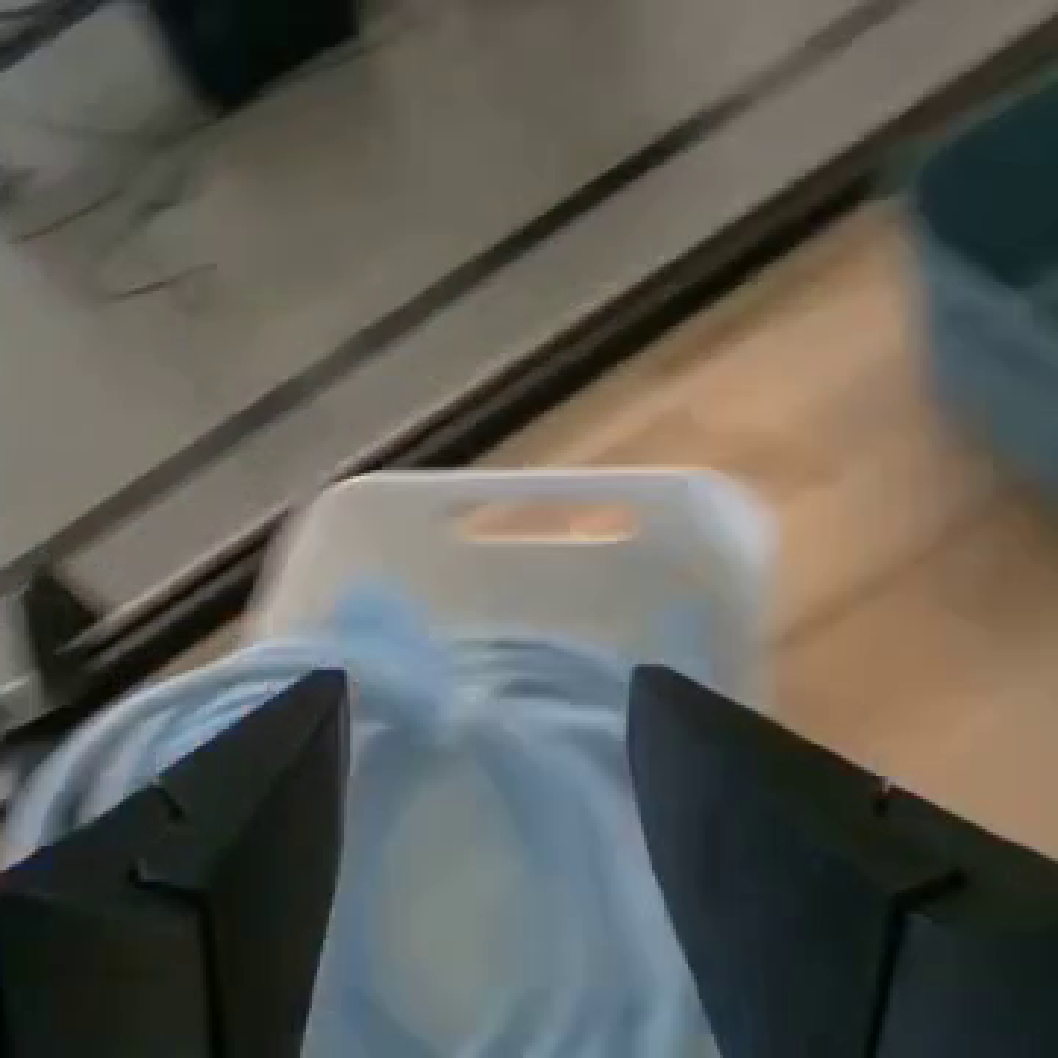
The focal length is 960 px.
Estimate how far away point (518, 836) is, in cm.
26.5
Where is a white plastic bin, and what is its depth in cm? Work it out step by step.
Location: (530, 574)
Opposite edges: (283, 536), (771, 587)
Span in pixels = sqrt((771 - 283)^2 + (587 - 536)^2) = 491 px
Physical span: about 14.3 cm
Depth = focal length * physical span / span in pixels = 960 * 14.3 / 491 = 28.0 cm
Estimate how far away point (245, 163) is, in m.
2.352
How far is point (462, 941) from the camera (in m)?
0.261
